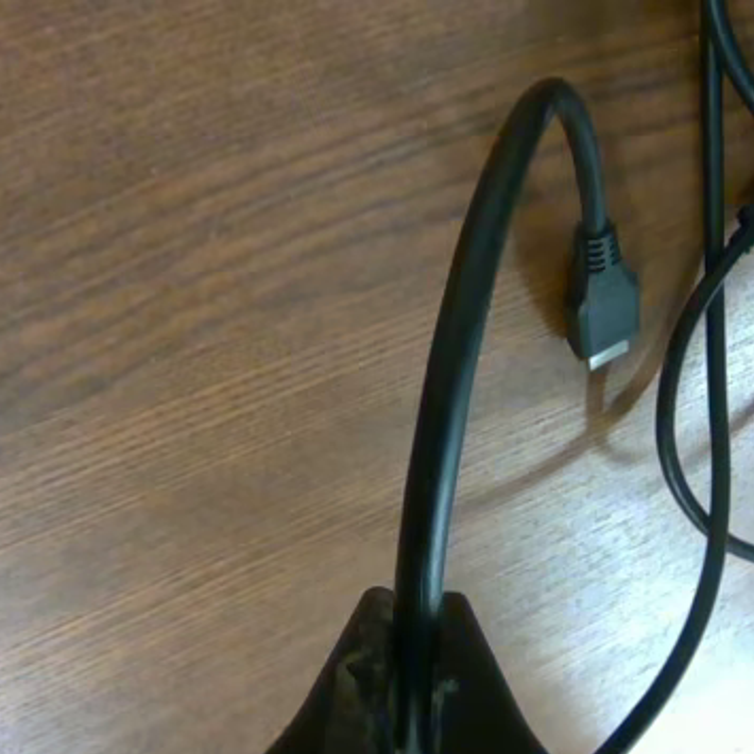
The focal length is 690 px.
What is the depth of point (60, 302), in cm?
15.5
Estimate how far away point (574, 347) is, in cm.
20.9
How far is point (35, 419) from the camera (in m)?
0.162
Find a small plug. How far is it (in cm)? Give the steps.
Location: (604, 283)
Opposite edges: (566, 296), (638, 296)
Apparent span = 638 - 566 = 72 px
Physical span ≈ 2.2 cm
Depth = focal length × physical span / apparent span = 690 × 2.2 / 72 = 21.1 cm
